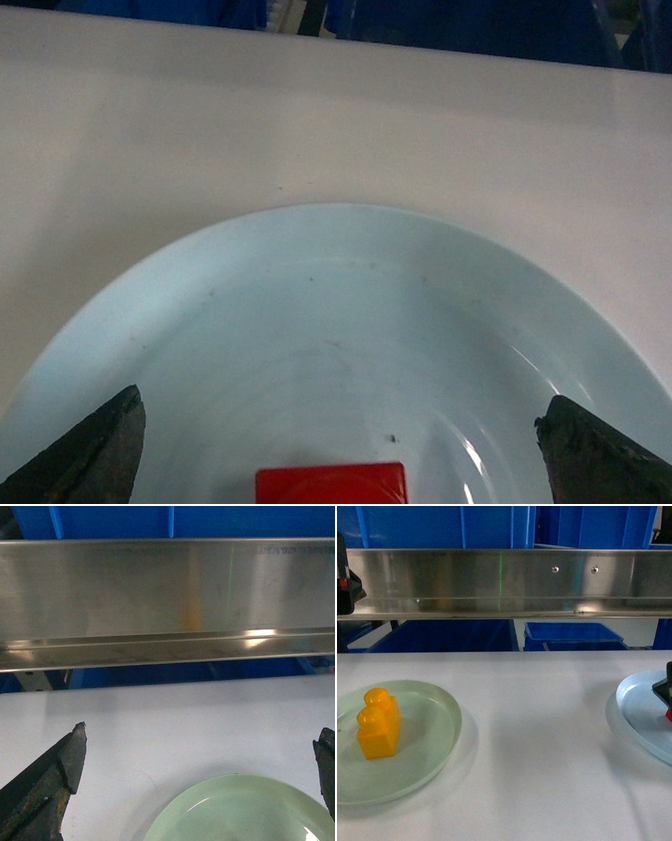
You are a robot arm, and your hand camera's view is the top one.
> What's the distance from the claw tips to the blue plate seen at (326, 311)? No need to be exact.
~5 centimetres
